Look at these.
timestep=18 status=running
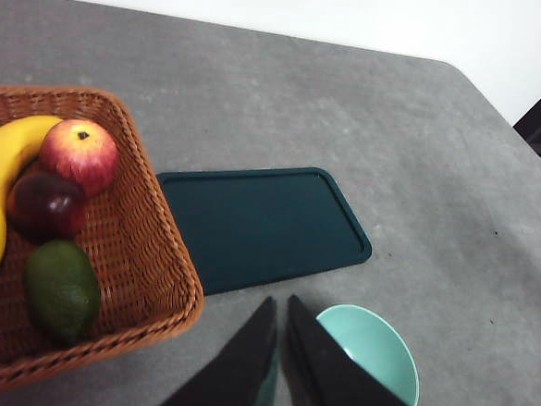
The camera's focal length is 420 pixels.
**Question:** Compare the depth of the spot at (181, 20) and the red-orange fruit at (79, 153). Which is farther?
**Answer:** spot at (181, 20)

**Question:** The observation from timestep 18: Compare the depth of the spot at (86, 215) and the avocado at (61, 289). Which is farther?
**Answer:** spot at (86, 215)

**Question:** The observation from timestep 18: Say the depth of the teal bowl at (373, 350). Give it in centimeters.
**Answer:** 44.2

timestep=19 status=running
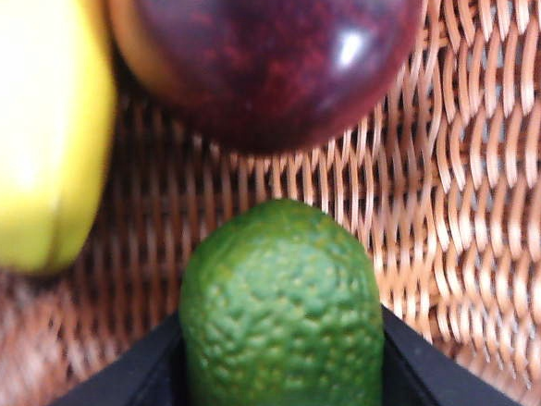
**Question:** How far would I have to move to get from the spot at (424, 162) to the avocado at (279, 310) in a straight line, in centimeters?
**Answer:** 8.8

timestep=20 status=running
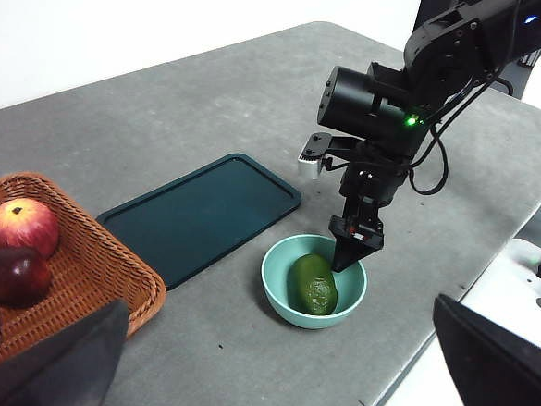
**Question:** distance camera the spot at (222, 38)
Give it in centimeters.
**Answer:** 107.5

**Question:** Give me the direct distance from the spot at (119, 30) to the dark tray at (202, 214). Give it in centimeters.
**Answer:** 50.1

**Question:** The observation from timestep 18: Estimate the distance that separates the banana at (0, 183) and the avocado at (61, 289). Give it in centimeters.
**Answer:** 12.4

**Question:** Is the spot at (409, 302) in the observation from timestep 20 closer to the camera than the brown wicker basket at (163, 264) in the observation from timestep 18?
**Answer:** No.

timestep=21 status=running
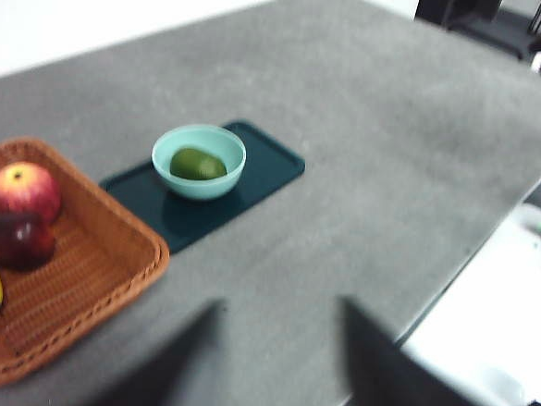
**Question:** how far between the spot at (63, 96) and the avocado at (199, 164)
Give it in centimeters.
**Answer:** 34.2

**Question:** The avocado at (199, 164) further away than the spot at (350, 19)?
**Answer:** No.

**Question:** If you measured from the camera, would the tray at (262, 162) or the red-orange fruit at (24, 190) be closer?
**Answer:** red-orange fruit

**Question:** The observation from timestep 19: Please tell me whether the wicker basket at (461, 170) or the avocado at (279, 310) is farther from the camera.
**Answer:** wicker basket

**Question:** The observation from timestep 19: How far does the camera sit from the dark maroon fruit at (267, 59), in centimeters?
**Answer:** 8.1

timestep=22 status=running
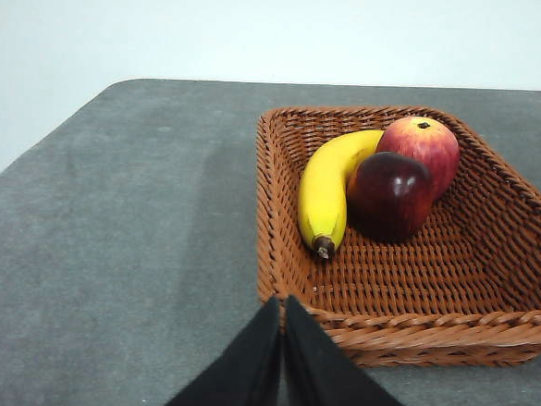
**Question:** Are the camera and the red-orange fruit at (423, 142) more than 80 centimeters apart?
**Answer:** No.

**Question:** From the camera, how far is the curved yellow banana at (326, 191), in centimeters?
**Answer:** 31.2

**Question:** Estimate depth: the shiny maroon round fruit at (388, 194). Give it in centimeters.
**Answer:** 30.0

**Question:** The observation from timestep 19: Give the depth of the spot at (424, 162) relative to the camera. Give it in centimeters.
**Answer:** 14.3

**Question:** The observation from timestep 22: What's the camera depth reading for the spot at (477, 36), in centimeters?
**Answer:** 67.9

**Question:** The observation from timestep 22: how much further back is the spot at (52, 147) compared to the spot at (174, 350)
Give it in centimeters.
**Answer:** 24.2

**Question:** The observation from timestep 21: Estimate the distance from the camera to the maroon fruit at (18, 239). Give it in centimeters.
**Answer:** 43.7

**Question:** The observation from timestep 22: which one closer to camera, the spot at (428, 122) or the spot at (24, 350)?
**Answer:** spot at (24, 350)

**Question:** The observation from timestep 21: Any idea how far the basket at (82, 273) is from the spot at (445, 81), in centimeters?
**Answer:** 76.1

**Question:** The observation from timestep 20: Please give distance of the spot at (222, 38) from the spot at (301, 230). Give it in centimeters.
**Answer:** 67.6

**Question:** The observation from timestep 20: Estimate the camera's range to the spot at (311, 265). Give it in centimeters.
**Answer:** 50.1

